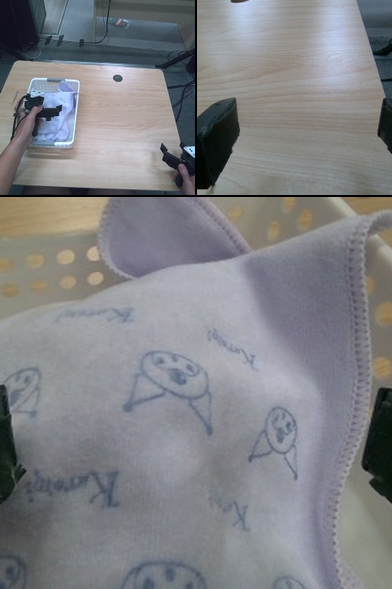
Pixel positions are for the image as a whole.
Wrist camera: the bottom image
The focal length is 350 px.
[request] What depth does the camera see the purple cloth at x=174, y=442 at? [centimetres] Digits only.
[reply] 9.3
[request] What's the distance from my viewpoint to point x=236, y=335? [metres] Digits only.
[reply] 0.134
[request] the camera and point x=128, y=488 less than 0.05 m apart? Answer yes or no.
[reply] No
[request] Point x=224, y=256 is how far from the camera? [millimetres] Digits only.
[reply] 180
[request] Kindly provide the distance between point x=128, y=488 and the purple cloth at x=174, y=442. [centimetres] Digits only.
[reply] 1.8
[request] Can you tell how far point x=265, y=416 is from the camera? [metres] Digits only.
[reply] 0.125
